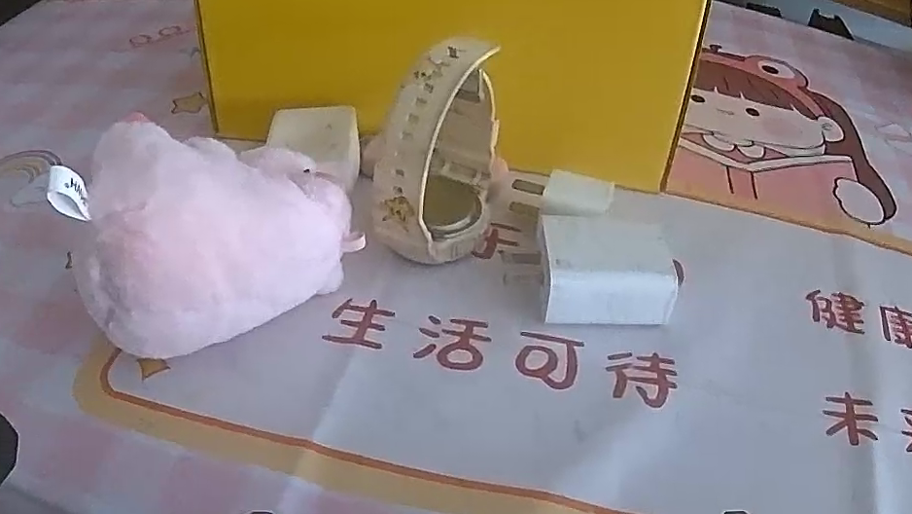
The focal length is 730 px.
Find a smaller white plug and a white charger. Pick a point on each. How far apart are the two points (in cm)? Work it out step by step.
Smaller white plug: at (577, 192), depth ≈ 30.2 cm
White charger: at (607, 270), depth ≈ 26.7 cm
Gap across the image ≈ 3.8 cm
Depth gap = 30.2 - 26.7 = 3.5 cm
Straight-line distance = √(gap across the image² + depth gap²) = √(3.8² + 3.5²) = 5.2 cm
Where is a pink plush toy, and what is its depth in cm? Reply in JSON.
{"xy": [206, 256], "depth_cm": 22.1}
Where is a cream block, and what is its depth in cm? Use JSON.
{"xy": [320, 133], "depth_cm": 31.5}
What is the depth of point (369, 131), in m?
0.34
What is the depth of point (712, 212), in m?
0.34
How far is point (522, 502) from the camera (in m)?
0.23
